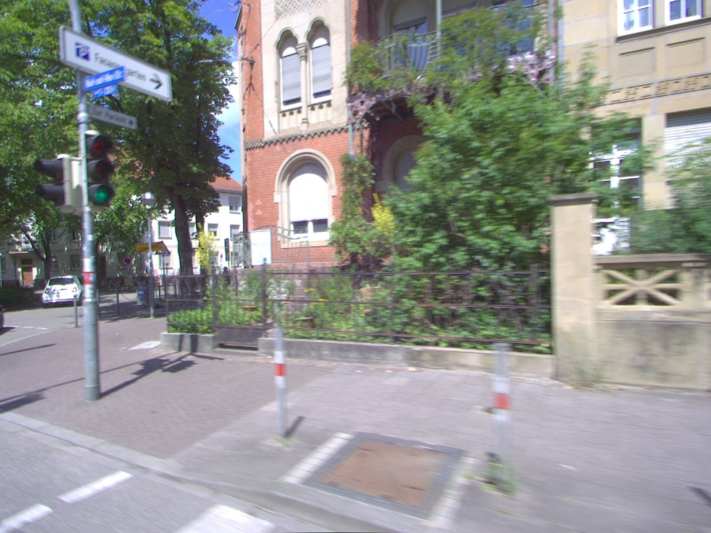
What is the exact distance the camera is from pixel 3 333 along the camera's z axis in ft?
37.0

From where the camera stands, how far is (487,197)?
5.65 meters

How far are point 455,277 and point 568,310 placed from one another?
5.29 ft

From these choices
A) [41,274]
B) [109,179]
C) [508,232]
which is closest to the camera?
[109,179]

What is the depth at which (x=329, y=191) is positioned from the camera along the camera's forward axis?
13008mm

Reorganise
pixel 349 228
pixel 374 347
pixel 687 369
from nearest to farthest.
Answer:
pixel 687 369 < pixel 374 347 < pixel 349 228

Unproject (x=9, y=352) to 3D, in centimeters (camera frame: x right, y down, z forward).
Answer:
(-705, 168, 852)

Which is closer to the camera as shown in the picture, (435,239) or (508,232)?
(508,232)

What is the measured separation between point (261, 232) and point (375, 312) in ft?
19.3

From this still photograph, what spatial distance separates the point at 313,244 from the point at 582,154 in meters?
8.82

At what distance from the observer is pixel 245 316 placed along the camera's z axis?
871 centimetres

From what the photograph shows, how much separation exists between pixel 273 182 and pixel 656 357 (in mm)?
11179

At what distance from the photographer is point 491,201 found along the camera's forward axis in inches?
237

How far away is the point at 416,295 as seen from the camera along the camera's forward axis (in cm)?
633

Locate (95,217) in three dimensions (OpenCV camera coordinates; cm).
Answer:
(-316, -57, 517)

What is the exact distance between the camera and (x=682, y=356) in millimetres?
4675

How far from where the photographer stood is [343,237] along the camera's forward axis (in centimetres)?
999

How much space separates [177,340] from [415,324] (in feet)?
14.0

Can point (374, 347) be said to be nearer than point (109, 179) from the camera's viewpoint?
No

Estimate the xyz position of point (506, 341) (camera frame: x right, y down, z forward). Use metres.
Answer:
(1.90, 0.91, 5.59)

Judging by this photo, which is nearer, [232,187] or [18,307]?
[18,307]

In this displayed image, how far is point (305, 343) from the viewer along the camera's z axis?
6528 mm

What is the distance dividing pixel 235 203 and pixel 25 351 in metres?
43.2
